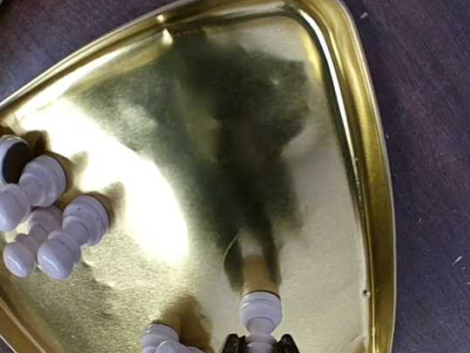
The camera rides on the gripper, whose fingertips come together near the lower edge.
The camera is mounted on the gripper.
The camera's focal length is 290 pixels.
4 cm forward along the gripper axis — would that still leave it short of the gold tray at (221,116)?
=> No.
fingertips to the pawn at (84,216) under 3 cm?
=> No.
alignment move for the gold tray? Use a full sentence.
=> The lateral and vertical move bringing the gripper in line with the gold tray is 1.1 cm to the left and 7.3 cm up.
